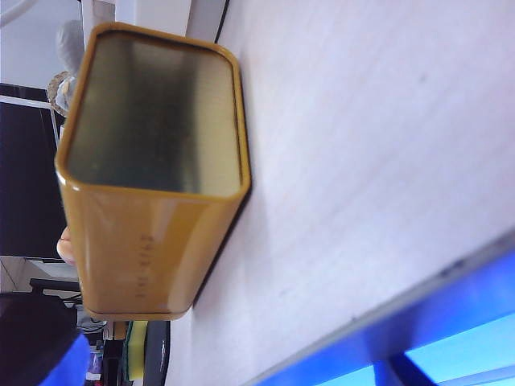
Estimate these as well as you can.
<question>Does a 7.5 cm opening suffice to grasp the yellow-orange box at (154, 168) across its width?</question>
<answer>yes</answer>
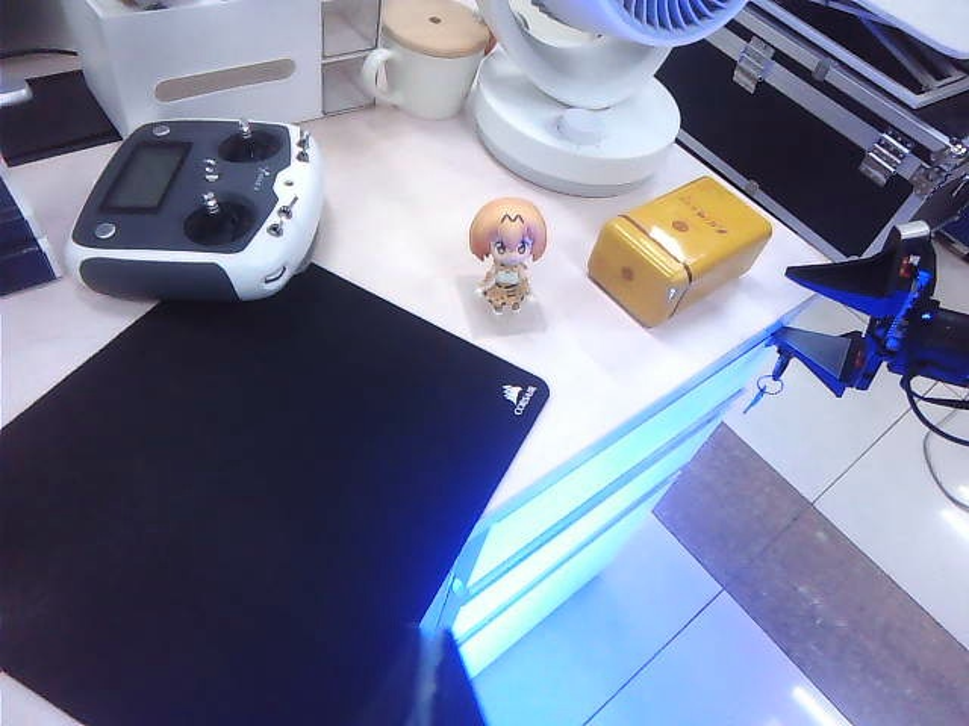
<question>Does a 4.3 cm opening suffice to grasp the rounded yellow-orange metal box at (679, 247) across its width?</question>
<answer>no</answer>
